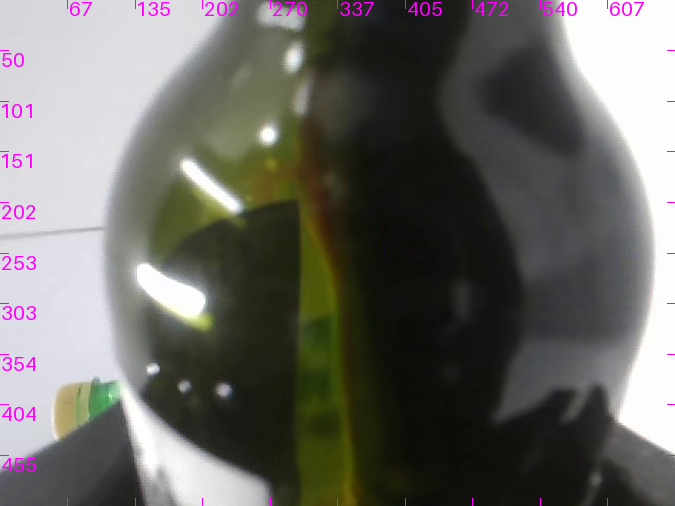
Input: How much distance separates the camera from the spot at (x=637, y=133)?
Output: 0.181 m.
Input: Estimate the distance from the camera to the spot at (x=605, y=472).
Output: 0.069 m.
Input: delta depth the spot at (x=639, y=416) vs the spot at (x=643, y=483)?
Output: 0.118 m.
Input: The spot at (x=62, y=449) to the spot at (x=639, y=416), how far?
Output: 0.184 m.
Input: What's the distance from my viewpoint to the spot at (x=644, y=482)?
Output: 0.066 m.
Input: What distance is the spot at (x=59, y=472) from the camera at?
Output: 0.067 m.
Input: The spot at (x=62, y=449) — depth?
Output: 0.073 m.
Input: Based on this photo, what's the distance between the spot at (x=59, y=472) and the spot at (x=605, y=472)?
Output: 0.071 m.
